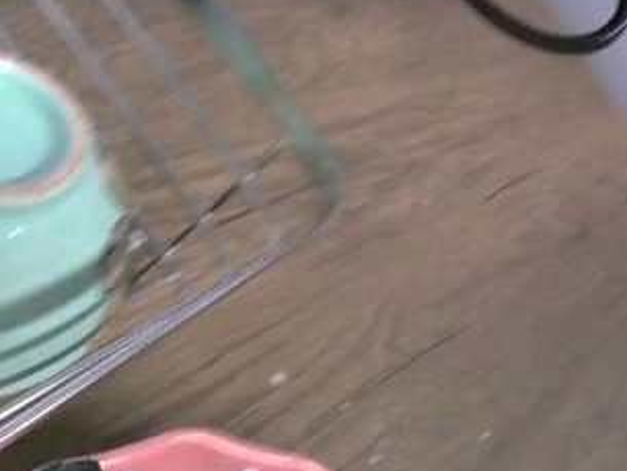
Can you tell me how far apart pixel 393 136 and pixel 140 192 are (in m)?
0.170

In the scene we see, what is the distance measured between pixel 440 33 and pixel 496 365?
9.76 inches

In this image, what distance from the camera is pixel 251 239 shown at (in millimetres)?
389

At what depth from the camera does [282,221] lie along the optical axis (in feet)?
1.328

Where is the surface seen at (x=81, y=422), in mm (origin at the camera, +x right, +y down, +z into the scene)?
(-83, 68, 310)

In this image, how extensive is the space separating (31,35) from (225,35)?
10.4cm

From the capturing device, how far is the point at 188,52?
424 millimetres

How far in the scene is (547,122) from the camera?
22.93 inches

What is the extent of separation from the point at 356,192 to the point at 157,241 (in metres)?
0.124

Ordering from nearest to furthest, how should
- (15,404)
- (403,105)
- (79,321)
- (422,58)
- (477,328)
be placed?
(79,321)
(15,404)
(477,328)
(403,105)
(422,58)

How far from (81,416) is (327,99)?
0.752 feet

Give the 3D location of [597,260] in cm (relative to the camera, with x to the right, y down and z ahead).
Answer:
(19.4, 1.7, 53.3)

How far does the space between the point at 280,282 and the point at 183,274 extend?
0.047 m

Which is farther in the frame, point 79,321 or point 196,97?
point 196,97

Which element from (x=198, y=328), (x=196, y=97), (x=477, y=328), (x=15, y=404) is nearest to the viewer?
(x=15, y=404)

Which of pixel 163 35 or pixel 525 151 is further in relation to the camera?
pixel 525 151

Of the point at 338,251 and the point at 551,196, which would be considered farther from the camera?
the point at 551,196

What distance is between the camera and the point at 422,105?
1.671 feet

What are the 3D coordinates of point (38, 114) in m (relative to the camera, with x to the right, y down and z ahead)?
(-0.083, -0.037, 0.258)

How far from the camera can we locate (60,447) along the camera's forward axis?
30.2 centimetres

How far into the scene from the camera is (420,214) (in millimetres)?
460

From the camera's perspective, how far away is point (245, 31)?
1.489ft

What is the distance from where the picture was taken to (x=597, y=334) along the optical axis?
0.495 metres
